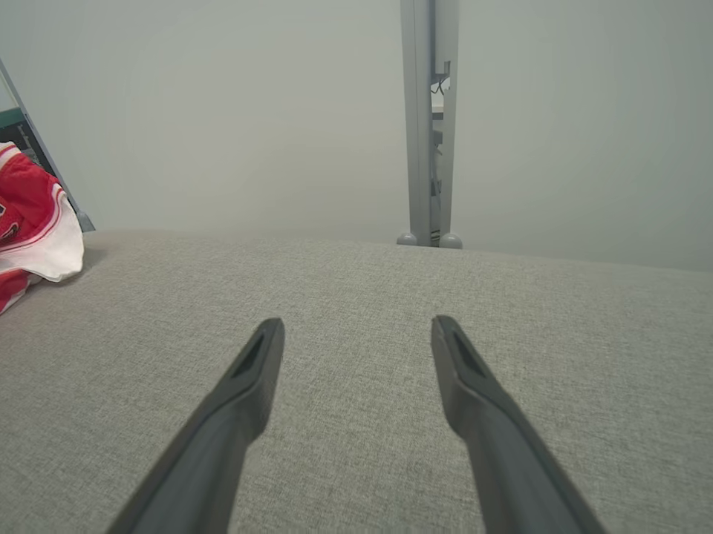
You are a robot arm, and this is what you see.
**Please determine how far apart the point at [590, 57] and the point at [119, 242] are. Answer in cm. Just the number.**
63.8

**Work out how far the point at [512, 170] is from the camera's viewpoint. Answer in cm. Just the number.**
55.8

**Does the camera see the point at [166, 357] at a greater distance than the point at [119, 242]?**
No.

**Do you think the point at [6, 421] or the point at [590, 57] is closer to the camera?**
point at [6, 421]

